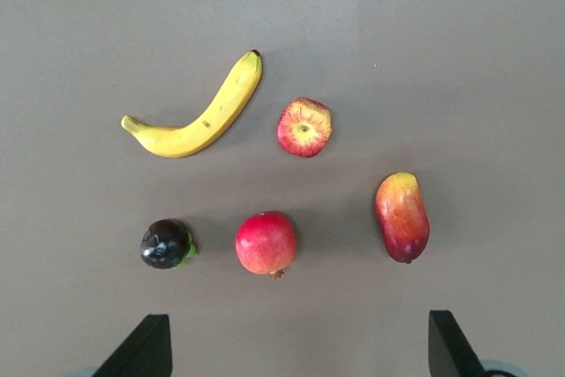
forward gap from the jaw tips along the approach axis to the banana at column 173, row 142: 38.1 cm
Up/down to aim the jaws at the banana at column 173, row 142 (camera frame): up
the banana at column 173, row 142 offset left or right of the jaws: left by 18.5 cm
